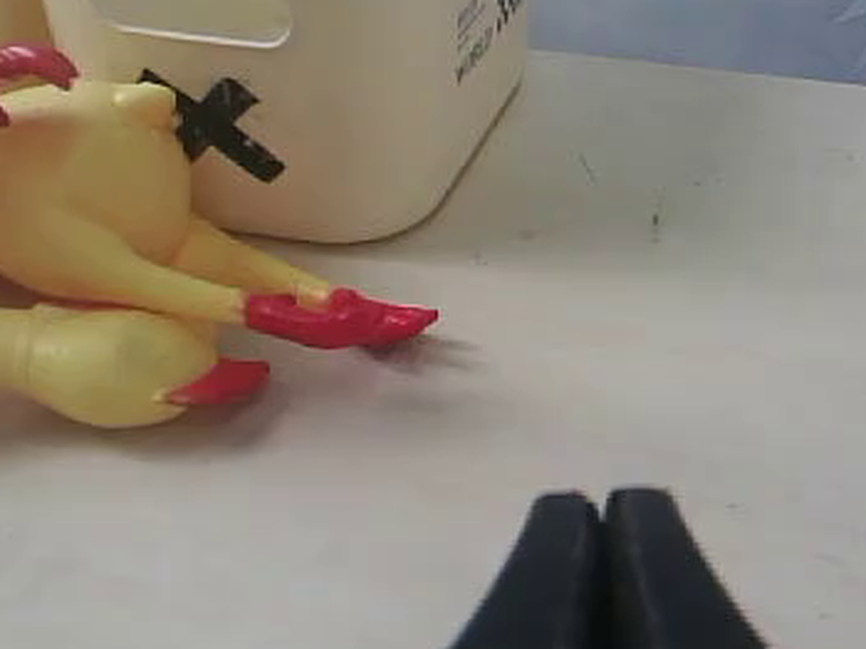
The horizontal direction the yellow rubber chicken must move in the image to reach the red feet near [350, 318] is right.
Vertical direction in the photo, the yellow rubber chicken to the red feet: down.
